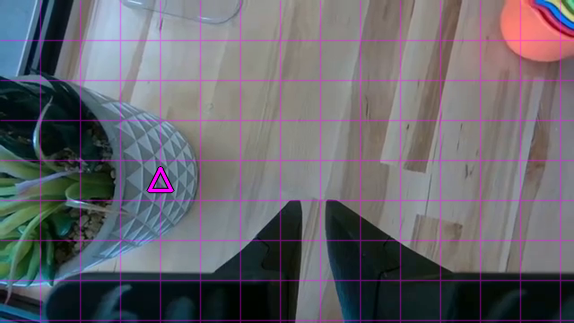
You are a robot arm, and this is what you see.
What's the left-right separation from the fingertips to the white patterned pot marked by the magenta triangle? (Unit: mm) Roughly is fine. left: 106mm
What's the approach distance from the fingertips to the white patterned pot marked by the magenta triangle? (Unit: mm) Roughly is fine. approximately 100mm
